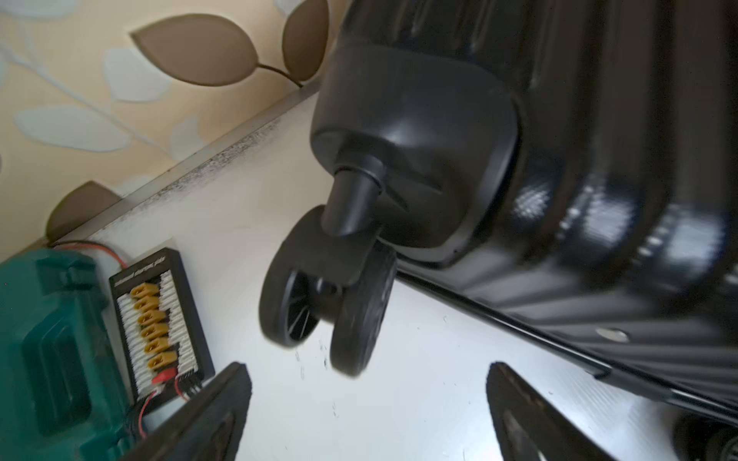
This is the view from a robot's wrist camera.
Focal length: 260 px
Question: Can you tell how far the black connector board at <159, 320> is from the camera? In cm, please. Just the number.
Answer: 26.0

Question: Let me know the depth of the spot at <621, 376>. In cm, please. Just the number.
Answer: 14.3

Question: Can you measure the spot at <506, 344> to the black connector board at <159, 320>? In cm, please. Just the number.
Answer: 34.7

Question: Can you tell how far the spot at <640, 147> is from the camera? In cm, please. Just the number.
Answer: 7.0

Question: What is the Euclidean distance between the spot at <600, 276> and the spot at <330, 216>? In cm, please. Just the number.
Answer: 8.4

